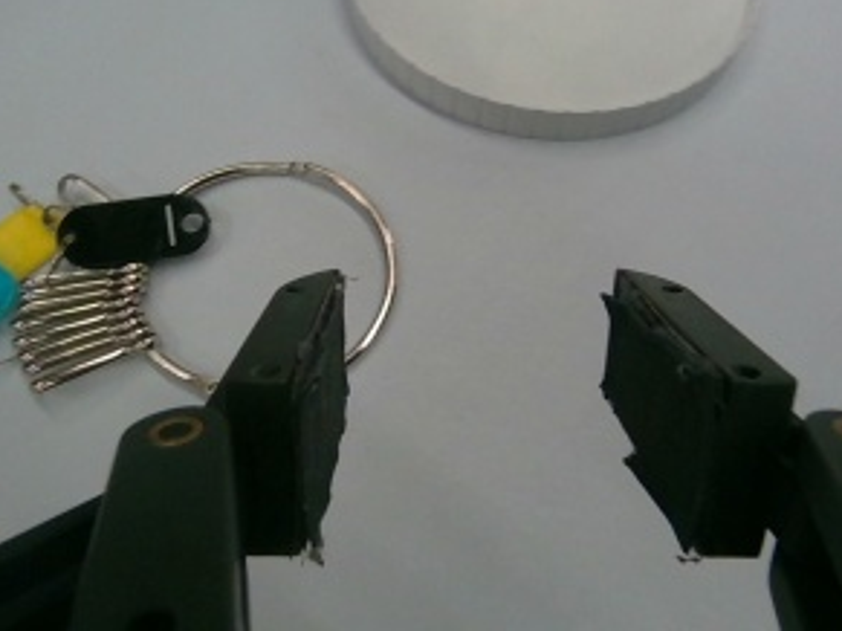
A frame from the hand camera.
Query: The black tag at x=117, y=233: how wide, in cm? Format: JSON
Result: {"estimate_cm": 2.0}
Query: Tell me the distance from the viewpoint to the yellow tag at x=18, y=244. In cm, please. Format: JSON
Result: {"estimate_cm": 20.9}
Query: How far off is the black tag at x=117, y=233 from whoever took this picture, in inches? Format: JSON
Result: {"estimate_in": 8.0}
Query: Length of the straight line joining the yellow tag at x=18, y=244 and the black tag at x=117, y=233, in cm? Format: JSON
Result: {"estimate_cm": 3.7}
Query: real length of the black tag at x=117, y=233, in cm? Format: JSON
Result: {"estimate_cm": 4.7}
